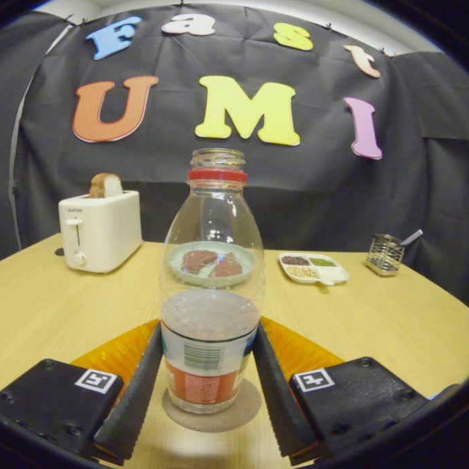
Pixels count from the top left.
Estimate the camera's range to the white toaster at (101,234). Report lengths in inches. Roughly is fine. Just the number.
16
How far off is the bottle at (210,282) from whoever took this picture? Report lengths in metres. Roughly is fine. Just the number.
0.10
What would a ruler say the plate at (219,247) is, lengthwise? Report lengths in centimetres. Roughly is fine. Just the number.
4
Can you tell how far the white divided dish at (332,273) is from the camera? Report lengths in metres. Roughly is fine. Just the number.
0.42
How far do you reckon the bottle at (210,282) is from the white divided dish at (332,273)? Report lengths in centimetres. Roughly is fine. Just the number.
44
